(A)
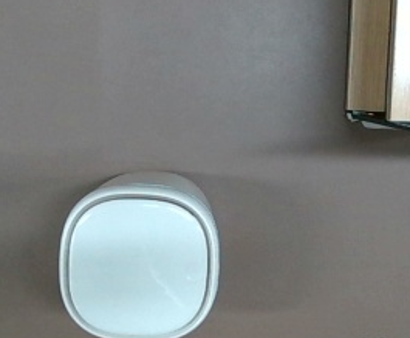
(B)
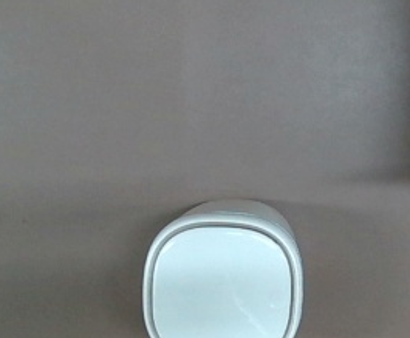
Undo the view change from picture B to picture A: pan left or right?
left
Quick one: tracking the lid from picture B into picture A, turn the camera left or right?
left
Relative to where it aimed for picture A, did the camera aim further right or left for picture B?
left
